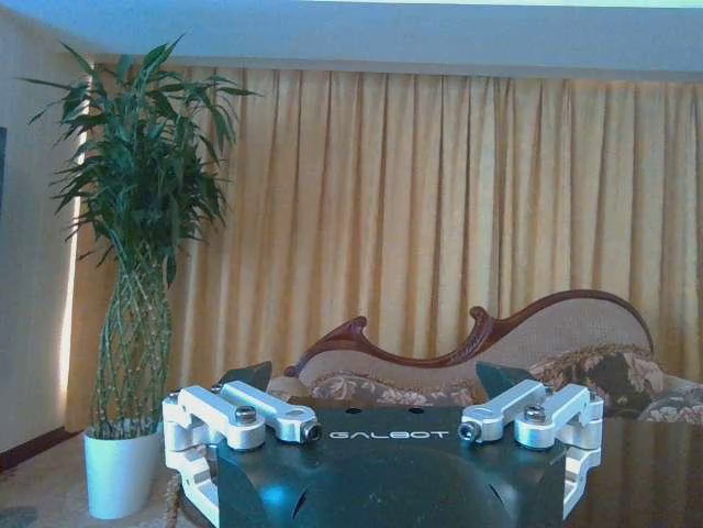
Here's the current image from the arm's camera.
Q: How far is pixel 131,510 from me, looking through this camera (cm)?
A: 186.6 centimeters
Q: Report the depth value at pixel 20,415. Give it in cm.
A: 229.9 centimeters
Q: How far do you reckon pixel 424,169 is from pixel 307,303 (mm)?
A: 1065 millimeters
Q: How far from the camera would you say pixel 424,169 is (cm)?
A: 259.4 centimeters
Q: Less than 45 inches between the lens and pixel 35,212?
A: nope
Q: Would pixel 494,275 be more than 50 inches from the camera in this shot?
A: yep
